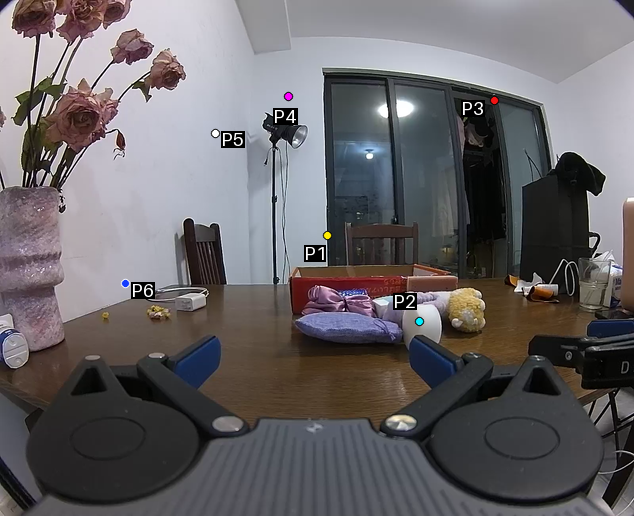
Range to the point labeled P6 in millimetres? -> ~692 mm
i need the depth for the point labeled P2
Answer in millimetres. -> ~335 mm
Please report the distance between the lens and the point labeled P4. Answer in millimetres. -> ~2155 mm
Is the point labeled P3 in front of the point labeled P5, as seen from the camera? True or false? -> False
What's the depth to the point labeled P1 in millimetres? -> ~2266 mm
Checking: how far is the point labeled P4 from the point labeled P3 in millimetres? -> ~1975 mm
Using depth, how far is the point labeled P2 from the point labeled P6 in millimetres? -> ~740 mm
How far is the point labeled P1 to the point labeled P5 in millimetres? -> ~1161 mm
